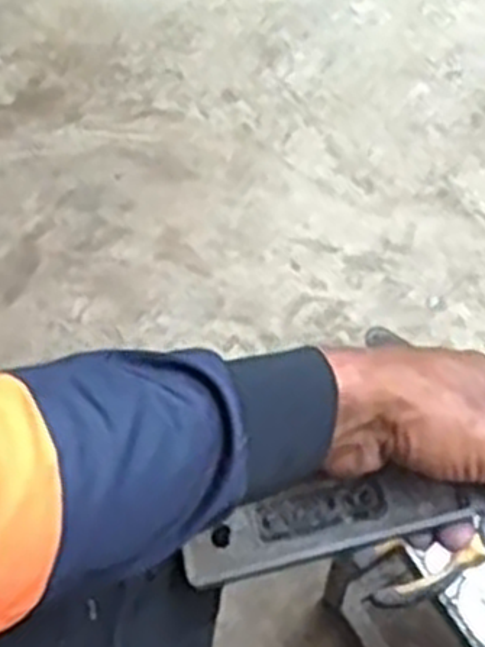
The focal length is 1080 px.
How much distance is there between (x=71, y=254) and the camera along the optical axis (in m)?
1.267

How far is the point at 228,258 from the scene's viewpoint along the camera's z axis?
4.134 feet

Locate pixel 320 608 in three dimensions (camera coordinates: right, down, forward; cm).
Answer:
(7.6, 27.6, 104.3)

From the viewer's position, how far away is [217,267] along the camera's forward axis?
1258 mm

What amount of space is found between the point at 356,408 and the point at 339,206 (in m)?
0.855

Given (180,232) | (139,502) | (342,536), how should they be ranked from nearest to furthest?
(139,502)
(342,536)
(180,232)

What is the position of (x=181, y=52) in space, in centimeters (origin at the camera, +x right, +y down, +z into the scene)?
(-7.9, -35.4, 140.8)

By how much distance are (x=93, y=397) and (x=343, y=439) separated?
123 millimetres

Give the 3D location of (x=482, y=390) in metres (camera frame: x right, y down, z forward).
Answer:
(0.113, 0.031, 0.504)

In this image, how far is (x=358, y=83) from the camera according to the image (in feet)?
4.616

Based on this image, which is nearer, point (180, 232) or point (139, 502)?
point (139, 502)

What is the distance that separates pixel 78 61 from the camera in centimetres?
140.3

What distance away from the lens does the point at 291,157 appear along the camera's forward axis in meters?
1.328

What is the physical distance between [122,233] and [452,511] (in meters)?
0.823

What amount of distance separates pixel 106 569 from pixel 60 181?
945mm

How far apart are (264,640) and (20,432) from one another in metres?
0.707

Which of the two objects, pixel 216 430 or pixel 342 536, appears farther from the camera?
pixel 342 536

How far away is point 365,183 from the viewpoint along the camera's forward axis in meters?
1.314

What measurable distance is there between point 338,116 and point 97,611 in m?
0.971

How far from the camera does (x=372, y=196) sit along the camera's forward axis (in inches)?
51.47

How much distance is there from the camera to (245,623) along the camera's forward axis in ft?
3.380

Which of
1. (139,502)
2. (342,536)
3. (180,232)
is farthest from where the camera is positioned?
(180,232)
